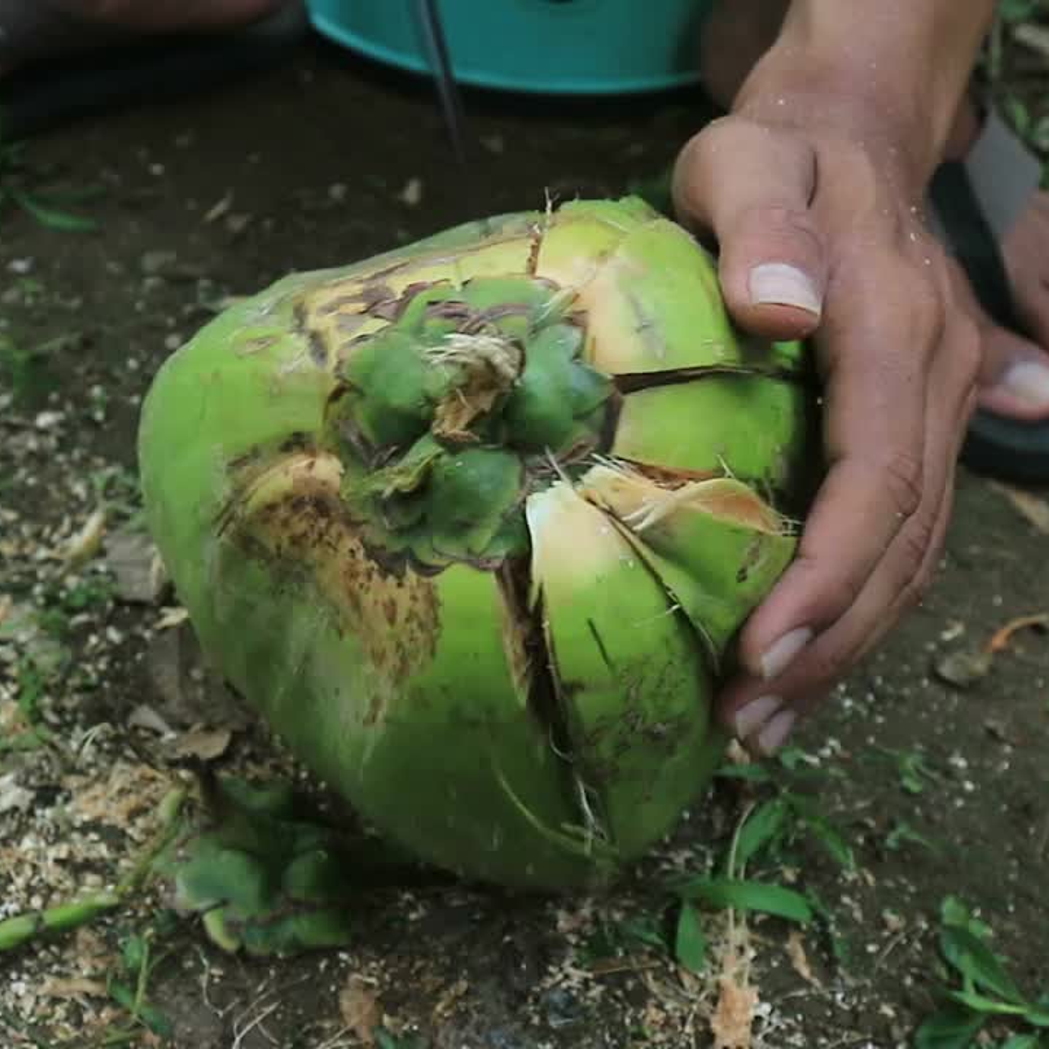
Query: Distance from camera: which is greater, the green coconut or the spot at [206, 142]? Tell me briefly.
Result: The spot at [206, 142] is the more distant one.
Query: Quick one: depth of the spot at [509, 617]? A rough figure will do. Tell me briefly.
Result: Estimated at 0.68 meters.
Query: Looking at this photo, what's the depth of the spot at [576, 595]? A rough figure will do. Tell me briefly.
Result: Depth: 0.68 meters.
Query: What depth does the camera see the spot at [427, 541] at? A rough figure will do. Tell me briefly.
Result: 0.69 meters from the camera.
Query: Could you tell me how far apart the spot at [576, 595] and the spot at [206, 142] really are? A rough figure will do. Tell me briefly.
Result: Approximately 0.46 meters.
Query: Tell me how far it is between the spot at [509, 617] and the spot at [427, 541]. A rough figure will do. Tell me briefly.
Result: Looks like 0.03 meters.
